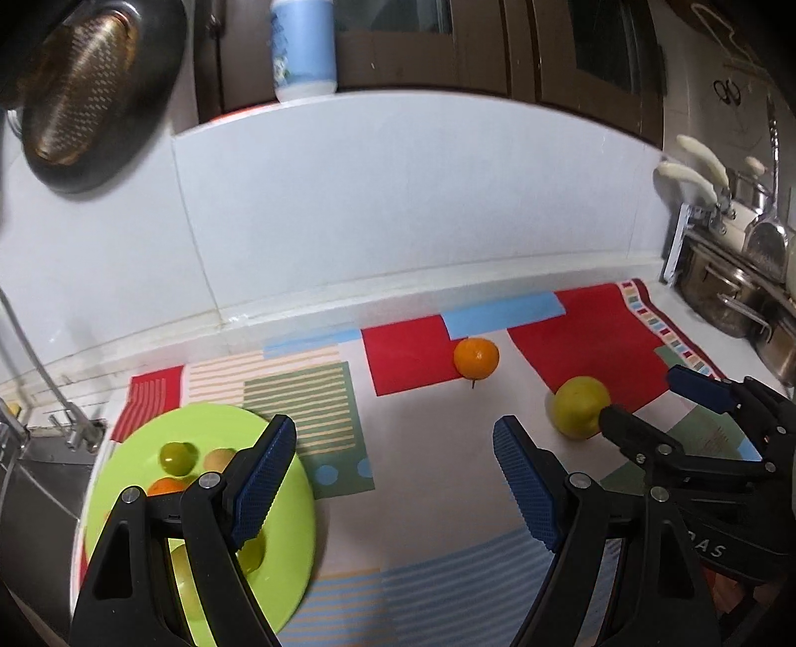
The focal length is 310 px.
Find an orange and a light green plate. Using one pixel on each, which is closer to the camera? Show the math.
Orange: at (476, 358), depth ≈ 25.5 cm
Light green plate: at (277, 585), depth ≈ 12.5 cm
Compare the depths: 12.5 < 25.5
Closer to the camera: light green plate
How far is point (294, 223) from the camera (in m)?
0.26
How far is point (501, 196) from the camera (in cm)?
29.4
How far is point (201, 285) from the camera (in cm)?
26.9
